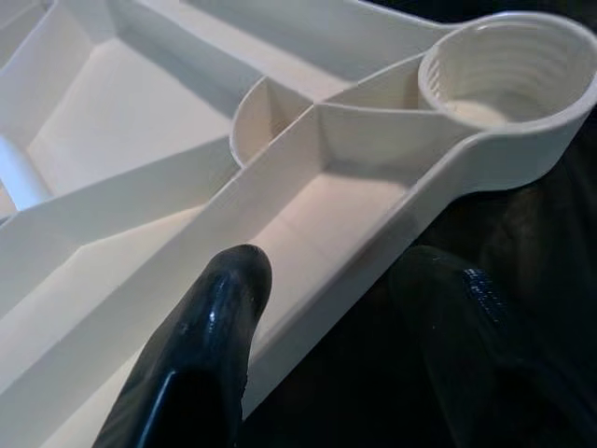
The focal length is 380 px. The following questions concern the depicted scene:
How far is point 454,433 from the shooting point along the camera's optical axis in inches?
2.86

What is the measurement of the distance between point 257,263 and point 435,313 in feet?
0.132

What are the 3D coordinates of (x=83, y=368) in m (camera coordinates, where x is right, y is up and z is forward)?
(-0.071, -0.047, 0.122)

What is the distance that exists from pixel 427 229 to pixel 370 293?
0.101 ft

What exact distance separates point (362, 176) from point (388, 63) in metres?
0.056

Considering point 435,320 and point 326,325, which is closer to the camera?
point 435,320

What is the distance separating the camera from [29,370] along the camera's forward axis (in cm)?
11.1

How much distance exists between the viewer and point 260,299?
0.089 m

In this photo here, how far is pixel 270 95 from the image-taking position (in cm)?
15.0

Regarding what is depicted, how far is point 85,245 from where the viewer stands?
0.167 m

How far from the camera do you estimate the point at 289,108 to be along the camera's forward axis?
0.145 m

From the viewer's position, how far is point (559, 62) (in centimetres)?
12.2

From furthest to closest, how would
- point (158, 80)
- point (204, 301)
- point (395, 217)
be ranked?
point (158, 80), point (395, 217), point (204, 301)

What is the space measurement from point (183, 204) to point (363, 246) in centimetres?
9.3

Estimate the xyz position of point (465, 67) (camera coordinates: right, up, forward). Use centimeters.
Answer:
(5.9, 5.6, 13.8)

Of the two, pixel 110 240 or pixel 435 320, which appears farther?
pixel 110 240

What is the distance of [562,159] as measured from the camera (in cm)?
12.8

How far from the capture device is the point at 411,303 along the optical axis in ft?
0.297

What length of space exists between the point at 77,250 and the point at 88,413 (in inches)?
2.81

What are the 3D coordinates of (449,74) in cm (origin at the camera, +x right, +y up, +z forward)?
(5.3, 5.4, 13.8)

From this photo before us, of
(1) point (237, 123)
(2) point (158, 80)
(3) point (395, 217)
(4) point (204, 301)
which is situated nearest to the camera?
(4) point (204, 301)

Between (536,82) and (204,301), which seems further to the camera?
(536,82)

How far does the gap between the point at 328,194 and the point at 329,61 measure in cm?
7.4
